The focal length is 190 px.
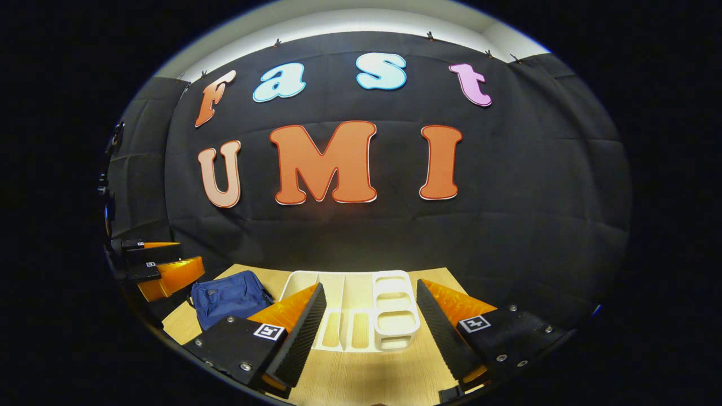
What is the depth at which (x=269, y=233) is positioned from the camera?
0.670 meters

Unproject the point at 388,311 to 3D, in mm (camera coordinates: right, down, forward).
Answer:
(61, 272, 352)

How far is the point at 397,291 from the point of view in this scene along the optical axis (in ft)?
1.362

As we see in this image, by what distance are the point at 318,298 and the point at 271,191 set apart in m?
0.595

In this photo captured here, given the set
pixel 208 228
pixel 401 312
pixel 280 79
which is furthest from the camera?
pixel 208 228

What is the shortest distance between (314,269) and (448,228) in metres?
0.600

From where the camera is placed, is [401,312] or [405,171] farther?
[405,171]

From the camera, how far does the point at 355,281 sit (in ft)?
1.577

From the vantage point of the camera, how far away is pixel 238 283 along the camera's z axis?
0.489 meters

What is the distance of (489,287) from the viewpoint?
29.22 inches

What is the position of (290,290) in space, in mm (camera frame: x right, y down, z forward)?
(-211, 276, 448)

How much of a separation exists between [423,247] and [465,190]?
0.313 meters

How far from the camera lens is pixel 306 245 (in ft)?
2.252

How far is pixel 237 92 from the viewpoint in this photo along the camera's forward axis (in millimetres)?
489

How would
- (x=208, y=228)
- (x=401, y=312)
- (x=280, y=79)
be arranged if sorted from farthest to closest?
(x=208, y=228)
(x=280, y=79)
(x=401, y=312)

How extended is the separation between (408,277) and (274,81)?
3.105 feet

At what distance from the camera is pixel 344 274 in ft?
1.571

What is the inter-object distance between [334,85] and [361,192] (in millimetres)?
476

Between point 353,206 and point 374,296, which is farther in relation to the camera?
point 353,206

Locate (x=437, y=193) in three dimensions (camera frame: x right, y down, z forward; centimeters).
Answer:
(28.2, -6.0, 63.3)

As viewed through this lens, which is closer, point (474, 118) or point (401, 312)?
point (401, 312)

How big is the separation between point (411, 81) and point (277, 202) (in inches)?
29.47

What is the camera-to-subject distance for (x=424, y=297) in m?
0.118
